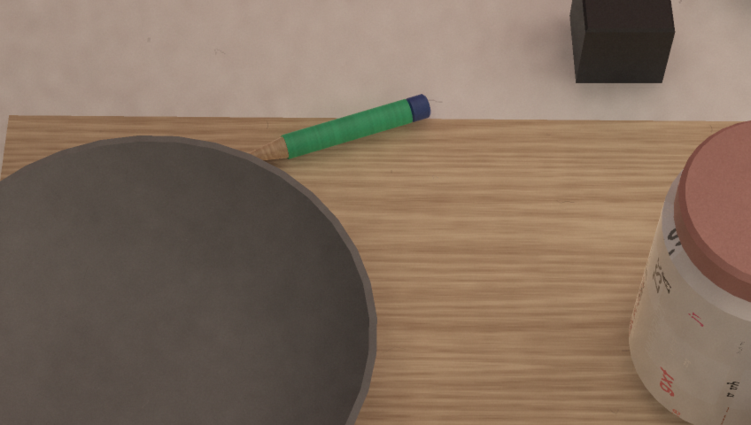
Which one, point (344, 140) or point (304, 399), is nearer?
point (304, 399)

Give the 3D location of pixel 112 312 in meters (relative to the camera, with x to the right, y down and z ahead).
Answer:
(-0.105, 0.040, 0.705)

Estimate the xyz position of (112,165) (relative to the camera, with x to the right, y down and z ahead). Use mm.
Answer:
(-106, -19, 710)

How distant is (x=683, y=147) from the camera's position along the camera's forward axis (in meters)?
0.759

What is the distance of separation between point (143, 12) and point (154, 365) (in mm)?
183

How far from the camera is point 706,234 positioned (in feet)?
1.978

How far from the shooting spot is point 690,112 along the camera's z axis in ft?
2.525

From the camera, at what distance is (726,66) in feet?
2.571

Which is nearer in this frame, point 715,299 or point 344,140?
point 715,299

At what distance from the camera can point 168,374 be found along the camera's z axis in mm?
691

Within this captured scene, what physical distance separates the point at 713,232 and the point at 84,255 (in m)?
0.259

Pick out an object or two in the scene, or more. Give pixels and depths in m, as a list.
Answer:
- pen (346, 128): 0.749 m

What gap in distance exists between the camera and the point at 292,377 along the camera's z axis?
0.685 meters

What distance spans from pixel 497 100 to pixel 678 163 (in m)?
0.084

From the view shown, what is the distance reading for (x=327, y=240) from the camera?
690 millimetres

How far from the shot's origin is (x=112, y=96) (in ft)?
2.523

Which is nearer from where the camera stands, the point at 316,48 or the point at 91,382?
the point at 91,382

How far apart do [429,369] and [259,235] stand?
87mm
